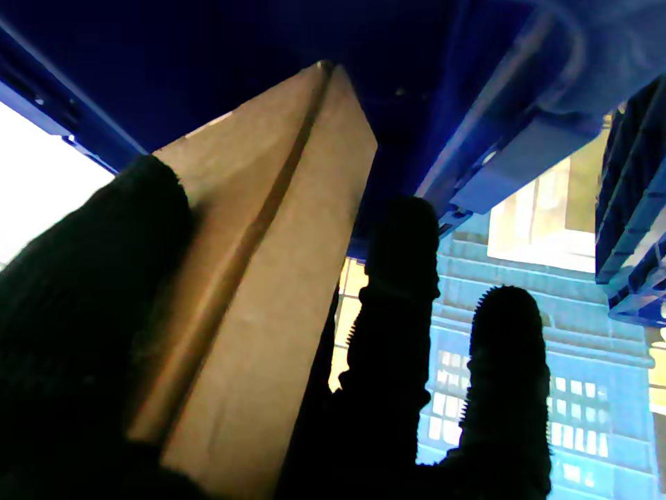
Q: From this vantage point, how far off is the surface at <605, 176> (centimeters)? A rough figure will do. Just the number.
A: 27
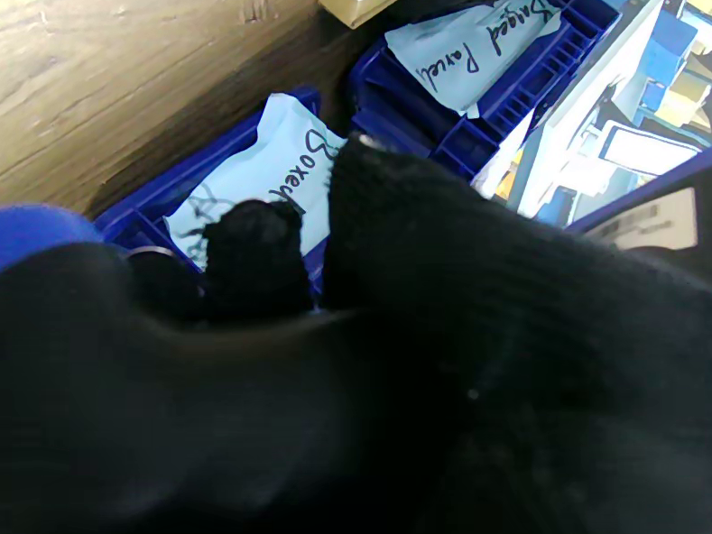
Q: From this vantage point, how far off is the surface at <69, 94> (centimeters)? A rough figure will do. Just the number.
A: 21
